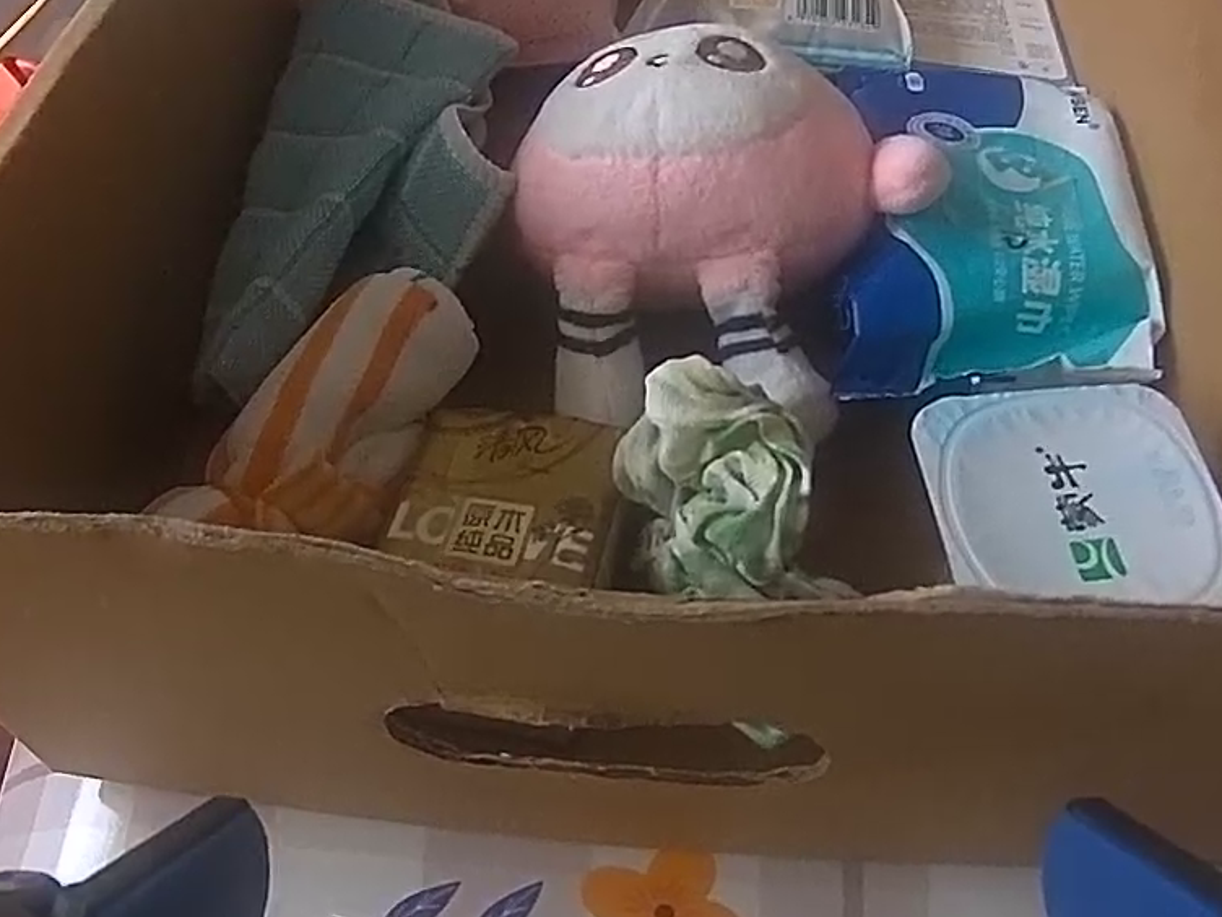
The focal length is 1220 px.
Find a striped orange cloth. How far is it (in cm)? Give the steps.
Location: (355, 395)
Edges: (271, 374), (402, 486)
Apparent size = √((402 − 271)² + (486 − 374)²) = 172 px
Actual size ≈ 4.1 cm
Depth = focal length × actual size ÷ apparent size = 1220 × 4.1 ÷ 172 = 29.1 cm
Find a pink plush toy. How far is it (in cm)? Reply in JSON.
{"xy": [704, 184], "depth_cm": 28.0}
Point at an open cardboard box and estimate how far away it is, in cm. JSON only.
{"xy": [631, 672], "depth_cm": 18.2}
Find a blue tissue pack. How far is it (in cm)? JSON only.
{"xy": [1021, 249], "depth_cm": 29.1}
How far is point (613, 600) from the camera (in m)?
0.167
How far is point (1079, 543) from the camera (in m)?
0.227
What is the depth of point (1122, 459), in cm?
23.7
